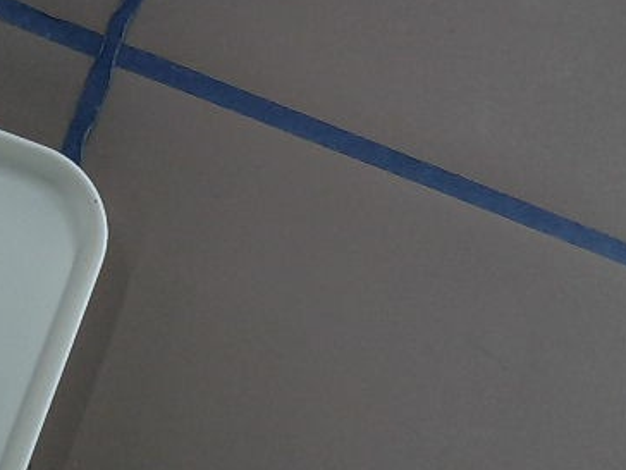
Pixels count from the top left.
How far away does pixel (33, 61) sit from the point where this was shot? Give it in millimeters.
About 310 millimeters
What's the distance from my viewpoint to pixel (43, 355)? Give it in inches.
About 11.6 inches
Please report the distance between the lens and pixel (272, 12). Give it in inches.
About 13.4 inches
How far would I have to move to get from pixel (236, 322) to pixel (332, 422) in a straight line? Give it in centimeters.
About 5.8 centimeters
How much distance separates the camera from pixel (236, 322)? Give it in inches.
About 12.7 inches
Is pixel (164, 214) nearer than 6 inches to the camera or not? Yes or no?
No
